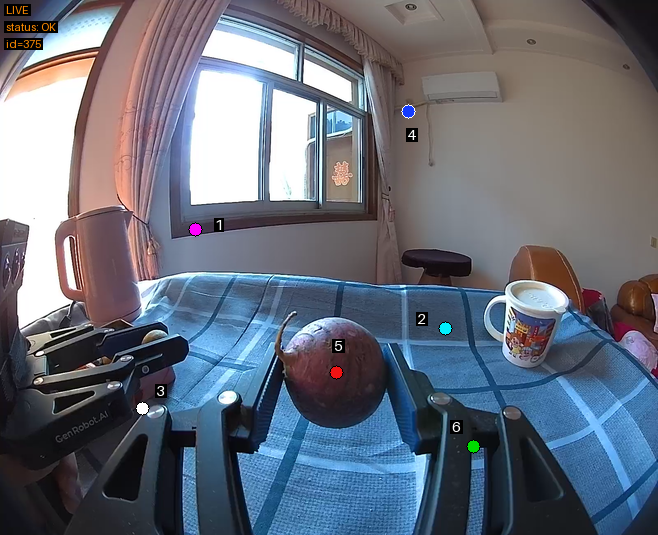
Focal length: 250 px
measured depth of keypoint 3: 18 centimeters.
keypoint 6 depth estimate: 6 centimeters.
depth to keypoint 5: 9 centimeters.
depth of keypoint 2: 35 centimeters.
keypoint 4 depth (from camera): 212 centimeters.
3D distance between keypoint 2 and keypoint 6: 31 centimeters.
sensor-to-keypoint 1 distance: 113 centimeters.
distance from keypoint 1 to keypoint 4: 236 centimeters.
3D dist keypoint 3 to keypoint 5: 24 centimeters.
